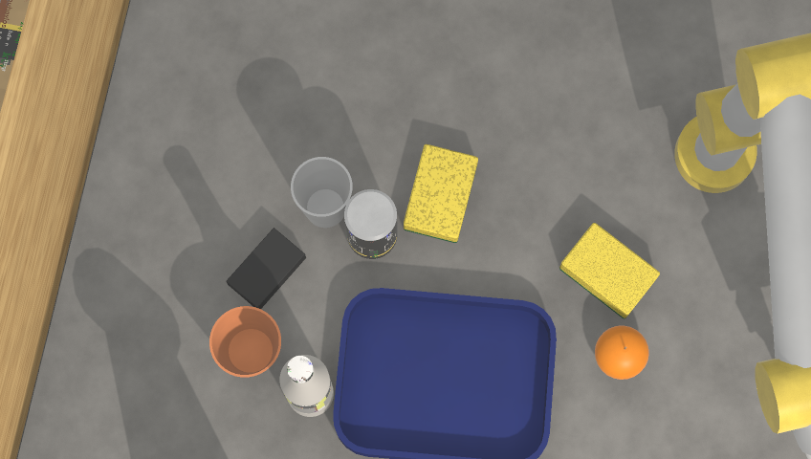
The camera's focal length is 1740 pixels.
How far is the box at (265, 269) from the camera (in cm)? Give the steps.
Actual span ≈ 9.4 cm
Edges: (242, 296), (290, 241)
Span in the image = √((290 - 242)² + (296 - 241)²) = 73 px
Distance from the camera = focal length × actual span / span in the image = 1740 × 9.4 / 73 = 224.1 cm
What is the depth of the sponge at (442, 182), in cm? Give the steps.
Actual span ≈ 11.7 cm
Edges: (429, 235), (451, 150)
Span in the image = √((451 - 429)² + (235 - 150)²) = 88 px
Distance from the camera = focal length × actual span / span in the image = 1740 × 11.7 / 88 = 231.3 cm
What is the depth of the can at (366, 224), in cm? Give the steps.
Actual span ≈ 6.3 cm
Edges: (345, 224), (396, 224)
Span in the image = 396 - 345 = 51 px
Distance from the camera = focal length × actual span / span in the image = 1740 × 6.3 / 51 = 214.9 cm
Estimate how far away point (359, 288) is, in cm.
226.5
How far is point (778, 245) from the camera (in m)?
1.869
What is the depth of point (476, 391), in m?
2.232
